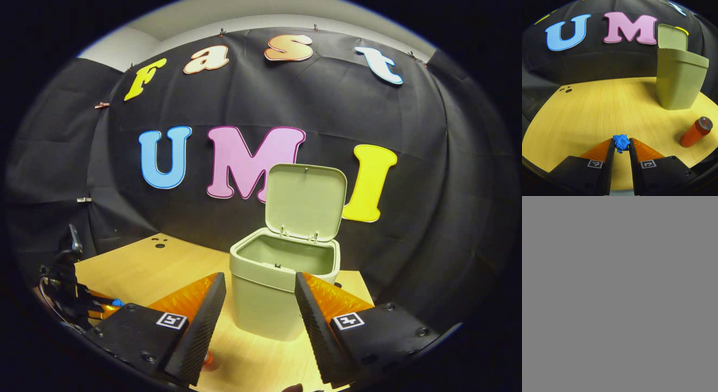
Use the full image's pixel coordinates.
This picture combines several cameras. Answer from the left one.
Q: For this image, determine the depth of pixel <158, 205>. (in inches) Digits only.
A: 30.3
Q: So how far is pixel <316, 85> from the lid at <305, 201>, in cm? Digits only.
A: 46.2
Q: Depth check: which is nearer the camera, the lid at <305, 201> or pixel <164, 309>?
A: pixel <164, 309>
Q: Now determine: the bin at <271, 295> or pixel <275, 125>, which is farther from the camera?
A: pixel <275, 125>
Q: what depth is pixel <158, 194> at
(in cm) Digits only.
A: 74.3
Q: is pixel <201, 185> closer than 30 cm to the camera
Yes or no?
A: no
